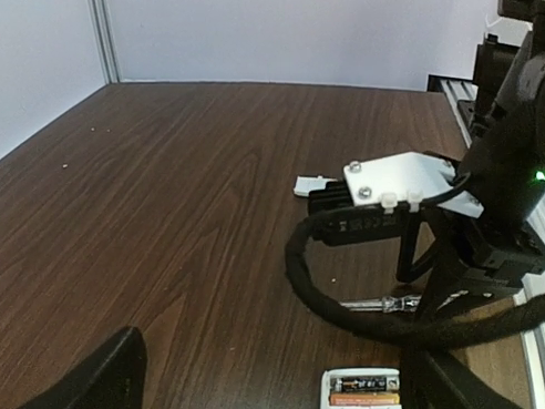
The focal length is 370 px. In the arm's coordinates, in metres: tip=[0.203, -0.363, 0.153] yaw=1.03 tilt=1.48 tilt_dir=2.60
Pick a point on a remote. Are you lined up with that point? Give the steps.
Remote: pixel (363, 389)
Spot straight below the gripper: below the picture
Error right in the picture ≈ 0.047 m
Error up in the picture ≈ 0.044 m
Picture right, in the arm's axes = (cos(yaw), sin(yaw)) = (cos(1.03), sin(1.03)) = (0.515, 0.857)
Picture up, in the arm's axes = (-sin(yaw), cos(yaw)) = (-0.857, 0.515)
Move = error right × picture right + error up × picture up = 0.047 × (0.515, 0.857) + 0.044 × (-0.857, 0.515) = (-0.014, 0.063) m
New position = tip + move = (0.203, -0.363) + (-0.014, 0.063) = (0.189, -0.300) m
Distance to move = √((-0.014)² + 0.063²) = 0.065 m
Lined up (within 0.02 m)? 0.065 ≥ 0.02, so no
